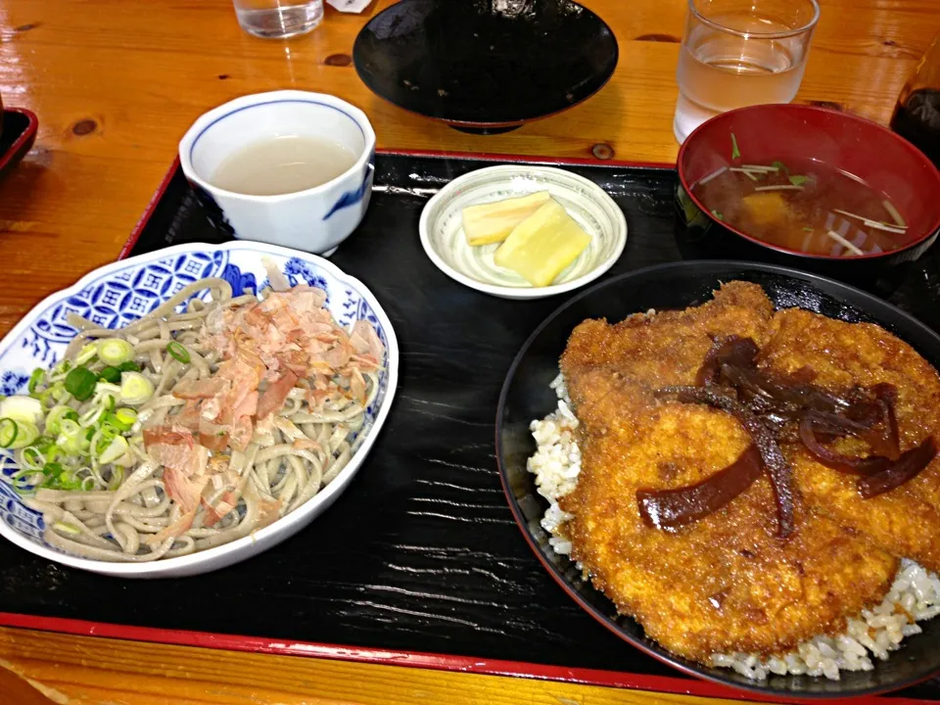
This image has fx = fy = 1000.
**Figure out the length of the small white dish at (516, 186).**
10 cm

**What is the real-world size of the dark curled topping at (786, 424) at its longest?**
11 cm

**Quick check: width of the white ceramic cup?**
9 cm

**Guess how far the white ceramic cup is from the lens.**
44 cm

